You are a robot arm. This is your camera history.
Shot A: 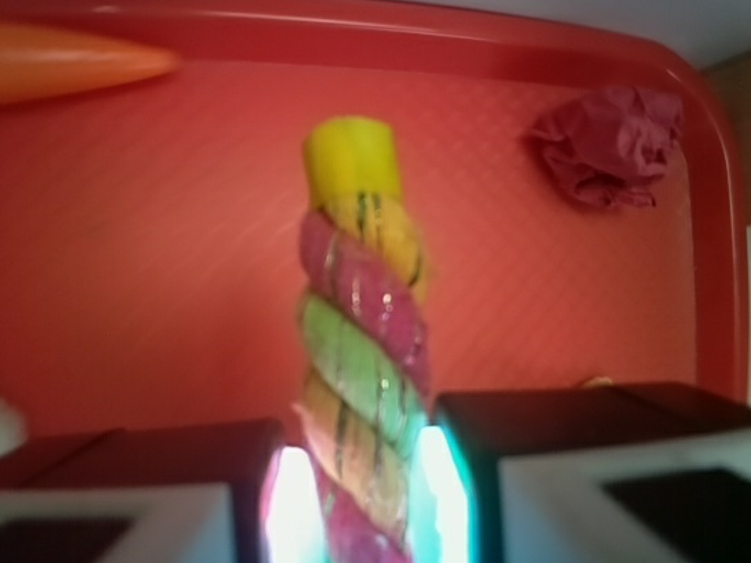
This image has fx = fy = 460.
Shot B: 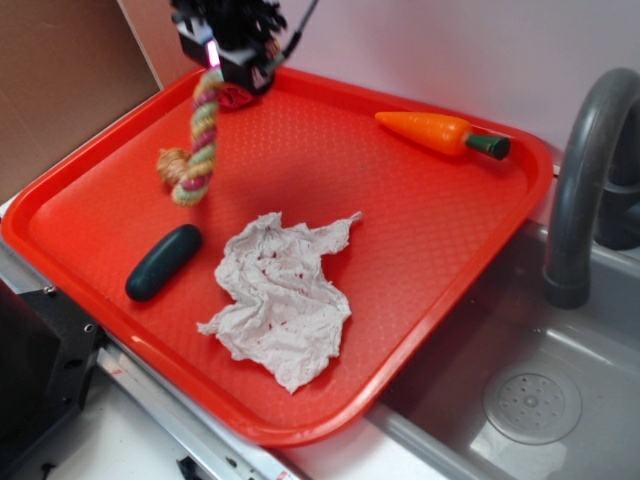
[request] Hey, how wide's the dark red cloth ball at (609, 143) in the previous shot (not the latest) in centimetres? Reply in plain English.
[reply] Close to 5.1 cm.
